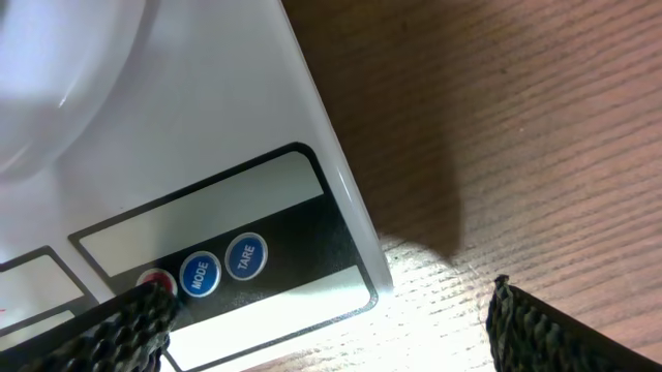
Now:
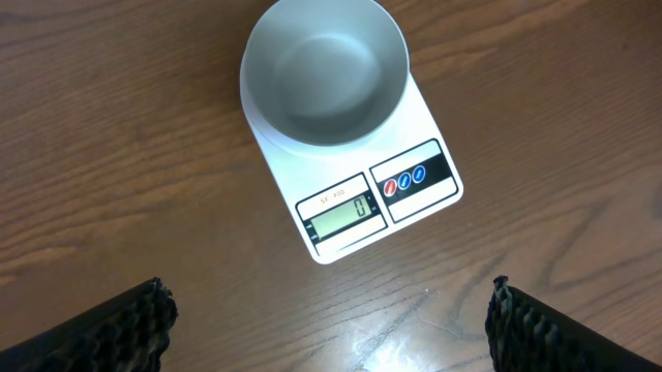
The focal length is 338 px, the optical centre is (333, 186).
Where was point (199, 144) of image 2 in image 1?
out of view
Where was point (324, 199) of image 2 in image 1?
out of view
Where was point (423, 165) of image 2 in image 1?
[260, 234]
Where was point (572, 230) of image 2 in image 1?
out of view
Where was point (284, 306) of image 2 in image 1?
out of view
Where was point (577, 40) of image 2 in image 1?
out of view
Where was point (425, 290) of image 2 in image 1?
out of view
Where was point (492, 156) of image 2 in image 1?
[499, 188]
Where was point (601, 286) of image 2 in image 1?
out of view
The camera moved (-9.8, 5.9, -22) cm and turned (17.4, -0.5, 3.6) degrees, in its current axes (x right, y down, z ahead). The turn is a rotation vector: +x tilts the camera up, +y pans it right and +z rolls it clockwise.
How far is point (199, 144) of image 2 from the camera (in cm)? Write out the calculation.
In image 1: out of view, so can't triangulate
Estimated depth ≈ 31.9 cm
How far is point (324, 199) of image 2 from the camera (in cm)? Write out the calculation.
In image 1: out of view, so can't triangulate
Estimated depth ≈ 29.7 cm
